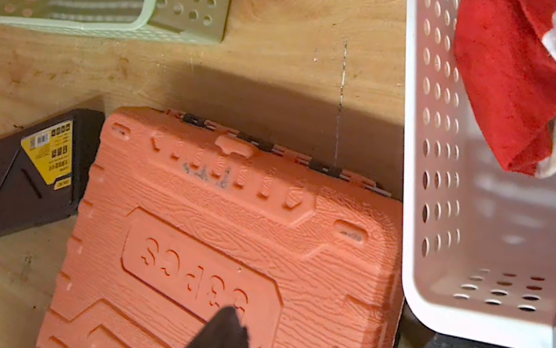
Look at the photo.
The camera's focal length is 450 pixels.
Looking at this photo, is the white basket at column 421, row 32 or the surface at column 88, row 110 farther from where the picture was taken?
surface at column 88, row 110
Camera-to-black box at column 12, row 177 range (centimeters)? Number only.
54.1
Judging from the image, how far is the black box at column 12, row 177 from the white basket at column 421, row 32 (centimeters)? Number only.
46.3
I need to know if the surface at column 30, row 71 is closer than 90 cm to the camera.
Yes
From where this photo was taken, how far away is the surface at column 438, row 82 (centimeters)? Number only.
23.0
What distance is the surface at column 117, row 167 from the camera at (centimeters)? Number only.
39.3
What's the distance from my viewpoint to the surface at column 28, row 115 (centimeters)? Number only.
58.7
Distance of the surface at column 69, row 63 from the lens (centimeters)? Number only.
54.8
